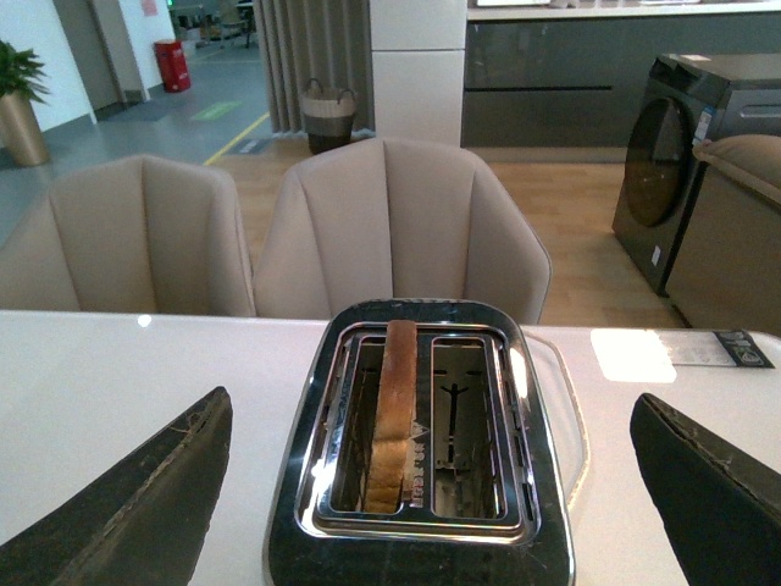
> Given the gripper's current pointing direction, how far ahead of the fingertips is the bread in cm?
12.5 cm.
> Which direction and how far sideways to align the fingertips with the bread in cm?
0.5 cm left or so.
